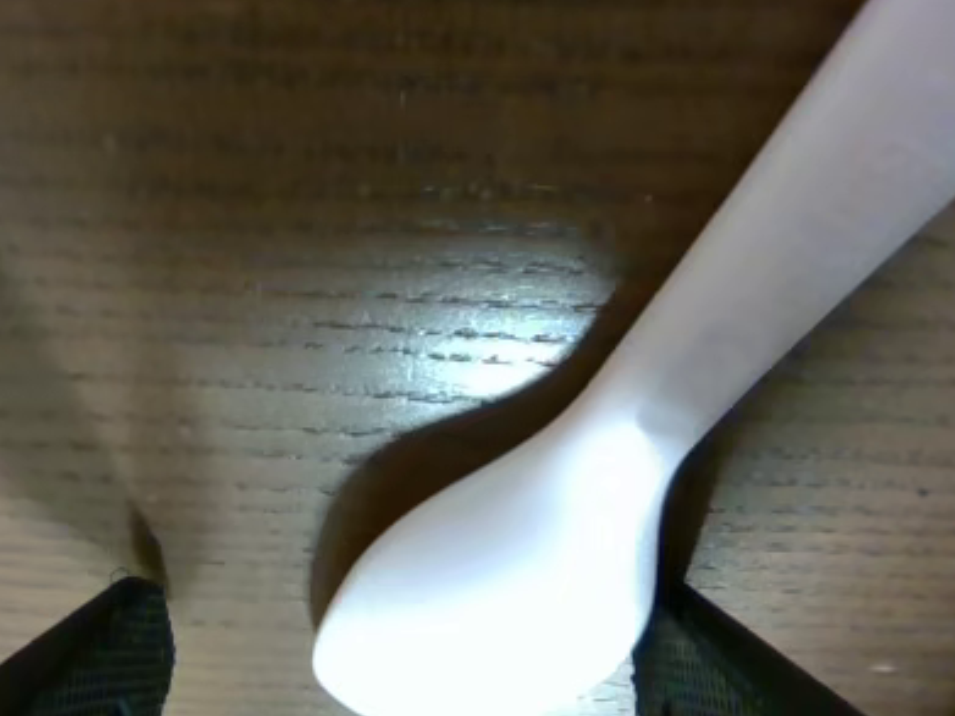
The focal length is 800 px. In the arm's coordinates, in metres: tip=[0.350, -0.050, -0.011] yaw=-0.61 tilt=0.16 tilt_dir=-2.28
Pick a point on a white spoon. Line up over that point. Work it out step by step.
White spoon: at (492, 604)
Spot straight below the gripper: (379, 621)
Error right in the picture ≈ 0.012 m
Error up in the picture ≈ 0.012 m
Picture right, in the arm's axes = (cos(yaw), sin(yaw)) = (cos(-0.61), sin(-0.61)) = (0.820, -0.573)
Picture up, in the arm's axes = (-sin(yaw), cos(yaw)) = (0.573, 0.820)
Move = error right × picture right + error up × picture up = 0.012 × (0.820, -0.573) + 0.012 × (0.573, 0.820) = (0.017, 0.003) m
Goal = tip + move = (0.350, -0.050) + (0.017, 0.003) = (0.367, -0.047) m
Length of the move = √(0.017² + 0.003²) = 0.017 m
Lined up before moving (within 0.02 m)? 0.017 < 0.02, so yes
